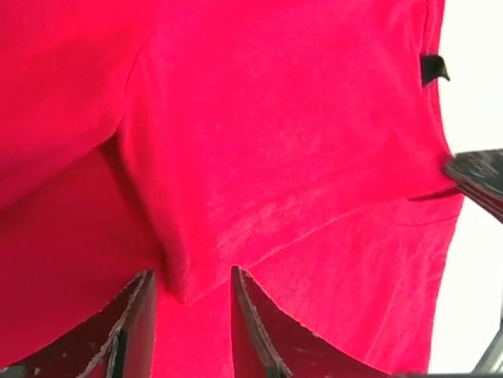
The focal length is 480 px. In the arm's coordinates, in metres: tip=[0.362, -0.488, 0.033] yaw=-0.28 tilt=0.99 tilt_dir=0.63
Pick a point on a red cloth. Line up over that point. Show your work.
Red cloth: pixel (44, 118)
Spot straight below the gripper: (175, 279)
Gap right in the image ≈ -0.043 m
Gap up in the image ≈ 0.049 m
Image right, in the arm's axes = (cos(yaw), sin(yaw)) = (cos(-0.28), sin(-0.28)) = (0.961, -0.276)
Image up, in the arm's axes = (-sin(yaw), cos(yaw)) = (0.276, 0.961)
Move = gap right · image right + gap up · image up = -0.043 · (0.961, -0.276) + 0.049 · (0.276, 0.961) = (-0.028, 0.059) m
Goal = tip + move = (0.362, -0.488) + (-0.028, 0.059) = (0.334, -0.429) m
Length of the move = √((-0.028)² + 0.059²) = 0.065 m
Lined up before the move (within 0.02 m)? 0.065 ≥ 0.02, so no
